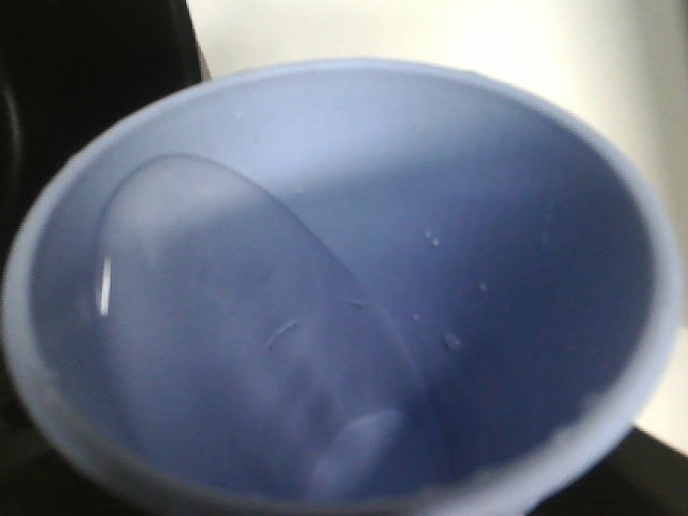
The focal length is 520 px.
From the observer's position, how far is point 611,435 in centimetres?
6.4

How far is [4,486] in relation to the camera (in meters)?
0.065

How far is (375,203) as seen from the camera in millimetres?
129

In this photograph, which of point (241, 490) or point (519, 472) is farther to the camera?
point (241, 490)

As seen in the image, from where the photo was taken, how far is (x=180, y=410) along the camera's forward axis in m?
0.110

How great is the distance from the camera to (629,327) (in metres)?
0.079

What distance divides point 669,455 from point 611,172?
4.6 centimetres

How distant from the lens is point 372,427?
151 mm

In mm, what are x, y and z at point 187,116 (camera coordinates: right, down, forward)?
(-33, -27, 108)

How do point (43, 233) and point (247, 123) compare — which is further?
point (247, 123)

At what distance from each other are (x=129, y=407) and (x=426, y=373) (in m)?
0.079

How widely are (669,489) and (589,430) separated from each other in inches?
0.48

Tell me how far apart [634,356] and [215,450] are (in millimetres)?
89

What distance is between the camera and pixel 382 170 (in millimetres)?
124

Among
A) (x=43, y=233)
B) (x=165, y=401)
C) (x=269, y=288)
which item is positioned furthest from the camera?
(x=269, y=288)

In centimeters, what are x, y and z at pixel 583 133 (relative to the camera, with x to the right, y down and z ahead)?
(4.2, -2.0, 9.6)

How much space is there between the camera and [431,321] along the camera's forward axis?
0.455 feet

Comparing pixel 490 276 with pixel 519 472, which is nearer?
pixel 519 472

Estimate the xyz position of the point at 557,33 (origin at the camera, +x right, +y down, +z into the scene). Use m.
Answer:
(0.119, -0.121, 0.302)

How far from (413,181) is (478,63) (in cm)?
23.0

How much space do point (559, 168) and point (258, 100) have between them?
0.063m

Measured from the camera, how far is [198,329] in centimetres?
11.8

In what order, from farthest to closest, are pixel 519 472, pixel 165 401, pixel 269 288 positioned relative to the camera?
pixel 269 288 > pixel 165 401 > pixel 519 472
